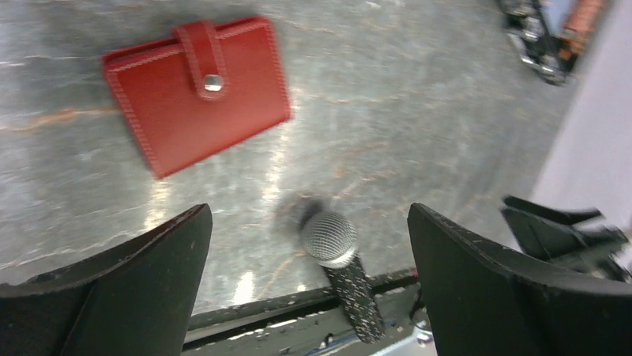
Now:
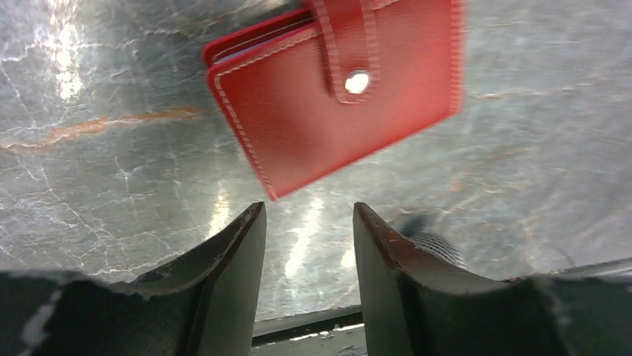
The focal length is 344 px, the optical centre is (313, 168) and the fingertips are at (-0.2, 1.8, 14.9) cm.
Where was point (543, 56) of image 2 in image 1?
[368, 75]
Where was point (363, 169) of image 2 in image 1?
[263, 156]
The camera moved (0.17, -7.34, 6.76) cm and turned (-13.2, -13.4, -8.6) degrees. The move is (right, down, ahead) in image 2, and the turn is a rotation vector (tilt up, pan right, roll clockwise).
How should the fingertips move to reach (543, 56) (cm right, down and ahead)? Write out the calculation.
Match in image 1: (368, 75)
Lens distortion: small
With the camera's turn undone = (368, 75) rotated by (13.2, 13.4, 8.6) degrees = (488, -11)
Shift in y = -11 − 56 = -67 px
Pixels from centre = -11 − 168 = -179 px
Depth = (focal length × move down − pixels from centre × move ahead) ÷ shift = (344 × (-7.34) − (-179) × 6.76) ÷ (-67) = (-2524.96 − (-1210.04)) ÷ (-67) = -1314.92 ÷ (-67) = 19.6 cm
Right of the camera ≈ 13.3 cm
Down from the camera ≈ -6.5 cm
Offset = (right, down, depth) − fingertips = (13.3, -6.5, 19.6) − (-0.2, 1.8, 14.9) = (13.5, -8.3, 4.7) cm
If I closed now, would that point be between the fingertips? no
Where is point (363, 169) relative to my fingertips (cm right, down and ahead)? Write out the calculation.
Match in image 1: (263, 156)
Lens distortion: small
With the camera's turn undone = (263, 156) rotated by (13.2, 13.4, 8.6) degrees = (352, 73)
Shift in y = 73 − 169 = -96 px
Pixels from centre = 73 − 168 = -95 px
Depth = (focal length × move down − pixels from centre × move ahead) ÷ shift = (344 × (-7.34) − (-95) × 6.76) ÷ (-96) = (-2524.96 − (-642.2)) ÷ (-96) = -1882.76 ÷ (-96) = 19.6 cm
Right of the camera = (x − centre x) × depth ÷ focal length = (363 − 313) × 19.6 ÷ 344 = 2.8 cm
Down from the camera = (y − centre y) × depth ÷ focal length = (169 − 168) × 19.6 ÷ 344 = 0.1 cm
Offset = (right, down, depth) − fingertips = (2.8, 0.1, 19.6) − (-0.2, 1.8, 14.9) = (3.0, -1.7, 4.7) cm
If I closed now, would that point be between the fingertips? no
